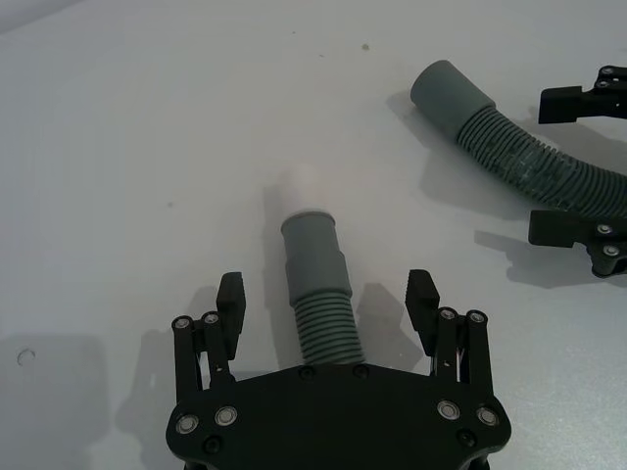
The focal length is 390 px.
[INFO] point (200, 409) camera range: 3.9 inches
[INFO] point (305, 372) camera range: 4.2 inches
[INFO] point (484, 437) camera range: 3.7 inches
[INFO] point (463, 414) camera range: 3.8 inches
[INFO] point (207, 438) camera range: 3.7 inches
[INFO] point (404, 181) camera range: 7.8 inches
